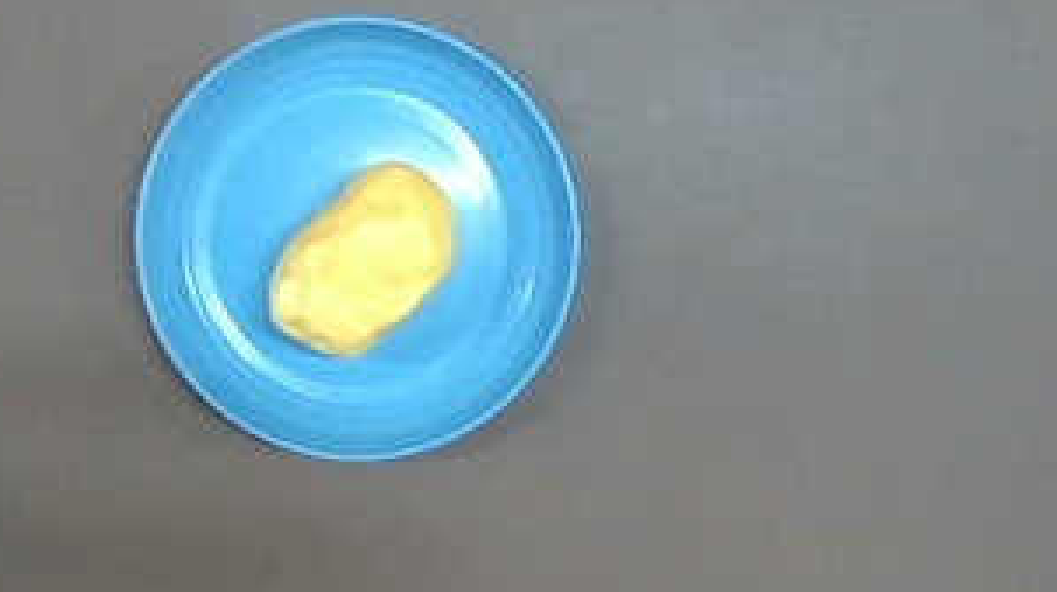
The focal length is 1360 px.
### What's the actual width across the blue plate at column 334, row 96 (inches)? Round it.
I'd estimate 8 inches.

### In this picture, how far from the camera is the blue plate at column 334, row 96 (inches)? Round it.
24 inches, roughly.

